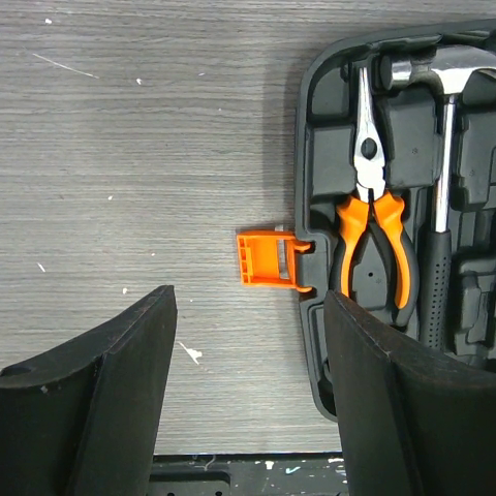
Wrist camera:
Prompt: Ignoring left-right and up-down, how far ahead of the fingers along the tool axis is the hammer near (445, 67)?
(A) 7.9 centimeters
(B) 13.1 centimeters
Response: (B)

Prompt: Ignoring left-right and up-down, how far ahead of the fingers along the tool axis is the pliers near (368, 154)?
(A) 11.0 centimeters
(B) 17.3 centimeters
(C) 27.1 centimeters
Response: (A)

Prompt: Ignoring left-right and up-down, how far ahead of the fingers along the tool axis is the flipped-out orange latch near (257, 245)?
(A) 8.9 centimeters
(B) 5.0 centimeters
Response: (A)

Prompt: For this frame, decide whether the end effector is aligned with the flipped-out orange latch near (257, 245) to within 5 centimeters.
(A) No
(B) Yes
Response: (A)

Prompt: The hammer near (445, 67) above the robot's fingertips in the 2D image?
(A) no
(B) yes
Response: (B)

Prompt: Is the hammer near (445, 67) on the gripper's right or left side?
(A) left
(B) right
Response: (B)

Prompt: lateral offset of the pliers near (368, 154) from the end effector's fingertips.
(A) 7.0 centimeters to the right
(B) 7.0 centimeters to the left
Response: (A)

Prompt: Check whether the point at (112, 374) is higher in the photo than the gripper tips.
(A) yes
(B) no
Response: (B)

